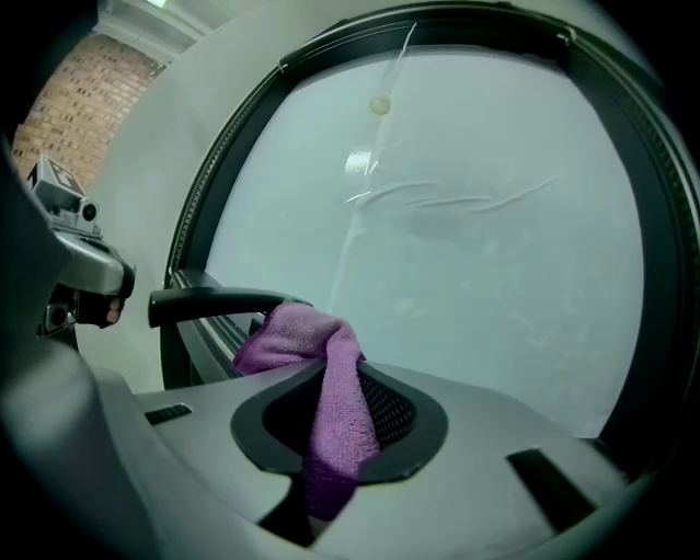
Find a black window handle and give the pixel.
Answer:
(218, 304)

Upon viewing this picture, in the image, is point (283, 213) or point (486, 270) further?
point (283, 213)

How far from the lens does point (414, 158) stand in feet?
0.525

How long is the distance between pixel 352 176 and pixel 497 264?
190 millimetres

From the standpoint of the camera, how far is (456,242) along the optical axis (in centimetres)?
13.7

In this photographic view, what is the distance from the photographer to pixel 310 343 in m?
0.110

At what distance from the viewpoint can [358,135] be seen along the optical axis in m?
0.197

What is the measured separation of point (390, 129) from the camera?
0.579ft

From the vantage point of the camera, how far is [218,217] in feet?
1.128

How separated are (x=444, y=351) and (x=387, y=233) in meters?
0.126

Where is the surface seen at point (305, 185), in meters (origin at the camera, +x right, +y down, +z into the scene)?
(-0.068, -0.142, 0.225)

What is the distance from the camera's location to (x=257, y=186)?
28.7cm

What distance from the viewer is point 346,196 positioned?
19.2 cm

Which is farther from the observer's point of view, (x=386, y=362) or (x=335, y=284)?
(x=335, y=284)

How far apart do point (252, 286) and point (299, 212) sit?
14.0 centimetres

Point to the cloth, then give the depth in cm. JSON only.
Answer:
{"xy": [344, 411], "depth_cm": 7.4}

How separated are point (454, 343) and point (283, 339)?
14.3cm

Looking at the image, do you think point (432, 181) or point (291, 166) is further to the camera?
point (291, 166)

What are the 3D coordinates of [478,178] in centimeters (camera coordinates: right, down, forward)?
(13.3, -10.6, 13.0)
